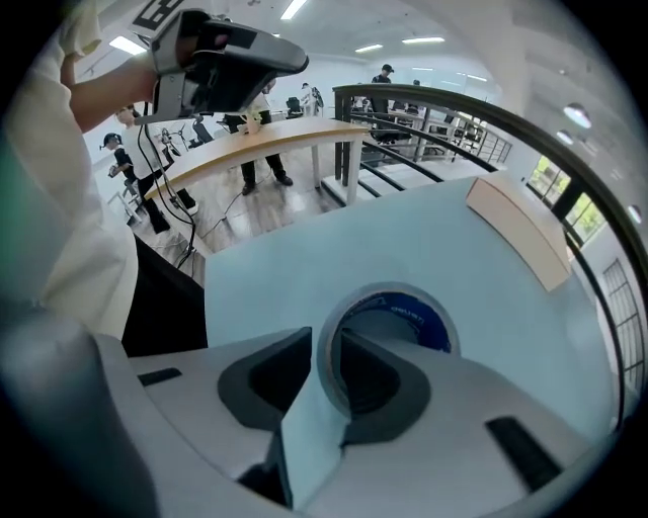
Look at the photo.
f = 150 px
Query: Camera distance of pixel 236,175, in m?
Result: 2.065 meters
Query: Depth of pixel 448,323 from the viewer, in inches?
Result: 3.3 inches
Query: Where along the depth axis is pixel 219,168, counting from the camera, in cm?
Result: 54.7 centimeters
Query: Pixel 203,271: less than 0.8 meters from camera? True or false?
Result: False
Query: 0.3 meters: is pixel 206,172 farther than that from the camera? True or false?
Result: True
